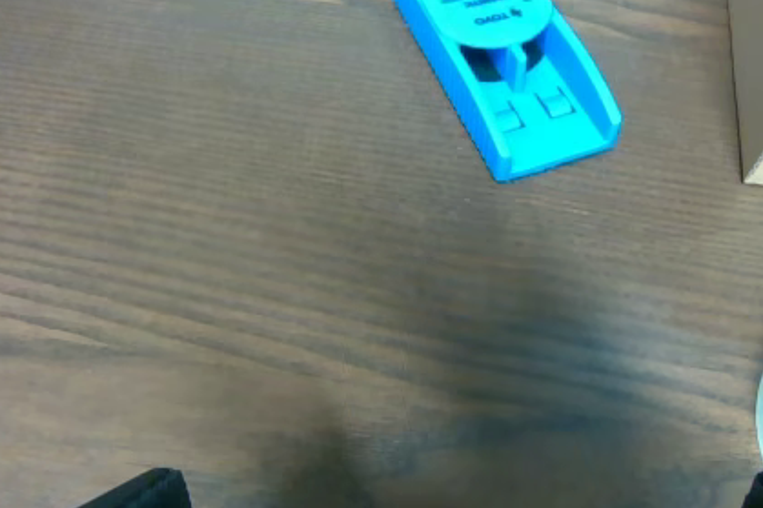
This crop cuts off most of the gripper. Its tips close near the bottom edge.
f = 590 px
Please say if the blue whiteboard duster at (532, 99) is on the left or right of the tool.
Answer: Right.
camera to the blue whiteboard duster at (532, 99) distance pls
No need to be exact. Write numbers in words.
Answer: Twenty-four centimetres.
In the picture from the camera on the wrist, what's the up/down difference between the blue whiteboard duster at (532, 99) and the gripper's direction line? No need to be exact. Write numbers in words.
Answer: Four centimetres up.
